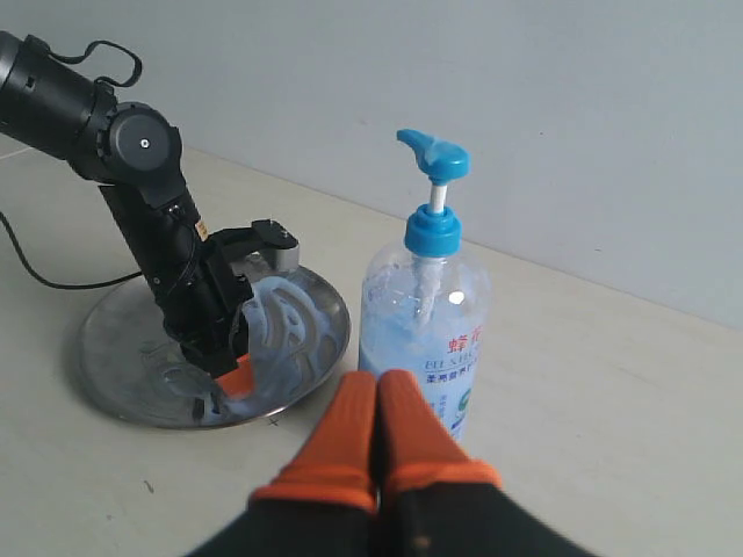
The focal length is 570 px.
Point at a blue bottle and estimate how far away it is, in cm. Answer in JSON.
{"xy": [424, 315], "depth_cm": 37.2}
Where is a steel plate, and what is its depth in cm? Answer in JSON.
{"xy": [129, 349], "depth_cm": 56.4}
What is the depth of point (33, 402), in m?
0.506
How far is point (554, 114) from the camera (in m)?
0.637
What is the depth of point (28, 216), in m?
0.766
